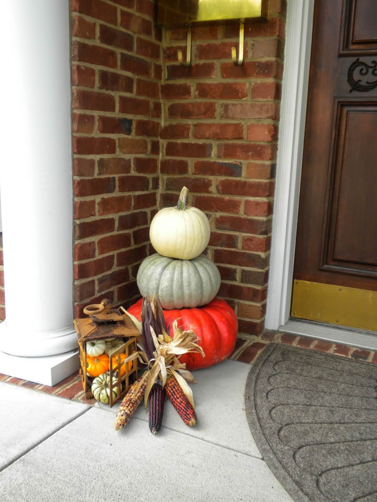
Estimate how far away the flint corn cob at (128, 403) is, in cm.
163.7
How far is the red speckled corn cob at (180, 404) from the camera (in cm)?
168.0
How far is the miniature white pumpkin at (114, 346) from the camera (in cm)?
185.6
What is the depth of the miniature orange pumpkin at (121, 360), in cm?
182.6
